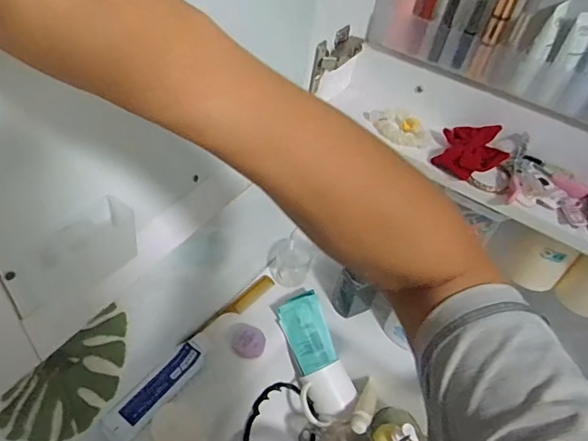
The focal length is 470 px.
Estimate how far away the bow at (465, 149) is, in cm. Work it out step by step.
Edge pixels: (430, 158), (509, 158)
True size ~ 9.1 cm
Apparent size = 509 - 430 = 79 px
Depth = focal length * true size / apparent size = 470 * 9.1 / 79 = 54.1 cm
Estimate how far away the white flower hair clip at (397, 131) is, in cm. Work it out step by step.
Edge pixels: (364, 114), (430, 140)
True size ~ 8.8 cm
Apparent size = sqrt((430 - 364)**2 + (140 - 114)**2) = 71 px
Depth = focal length * true size / apparent size = 470 * 8.8 / 71 = 58.3 cm
